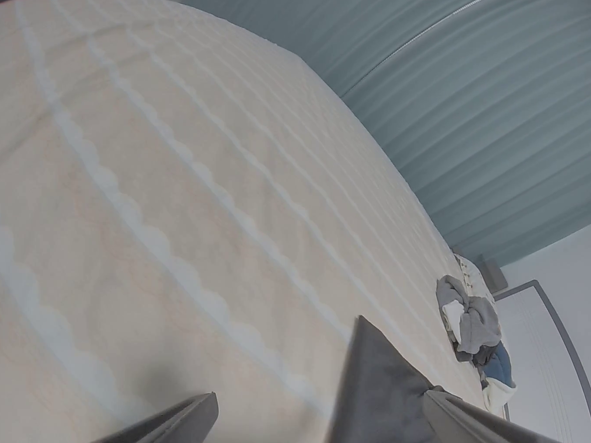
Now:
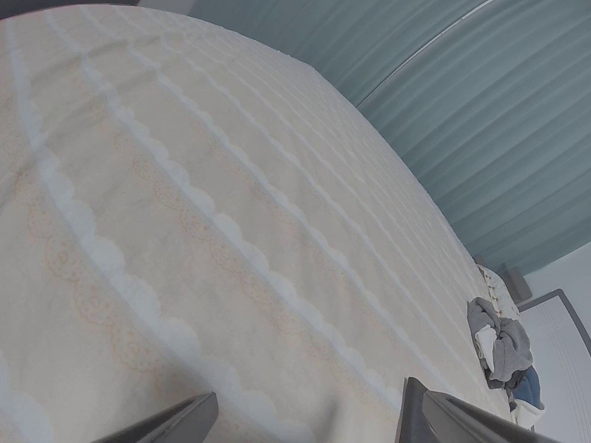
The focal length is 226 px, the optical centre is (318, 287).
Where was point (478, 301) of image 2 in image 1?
[447, 279]
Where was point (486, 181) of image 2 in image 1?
[465, 173]
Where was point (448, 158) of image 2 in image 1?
[429, 150]
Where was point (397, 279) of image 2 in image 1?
[359, 240]
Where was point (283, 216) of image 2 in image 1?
[251, 170]
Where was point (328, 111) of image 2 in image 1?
[308, 96]
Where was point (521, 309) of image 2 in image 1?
[496, 298]
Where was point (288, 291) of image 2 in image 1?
[249, 225]
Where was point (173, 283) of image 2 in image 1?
[153, 203]
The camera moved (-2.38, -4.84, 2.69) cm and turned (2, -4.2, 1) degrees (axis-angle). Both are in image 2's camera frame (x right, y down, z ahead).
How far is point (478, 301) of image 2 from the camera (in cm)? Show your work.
Same point in image 1: (447, 279)
Lens distortion: too large to triangulate
Estimated depth ~ 53.6 cm
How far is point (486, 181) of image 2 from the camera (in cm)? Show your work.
Same point in image 1: (465, 173)
Lens distortion: too large to triangulate
Estimated depth ~ 115.2 cm
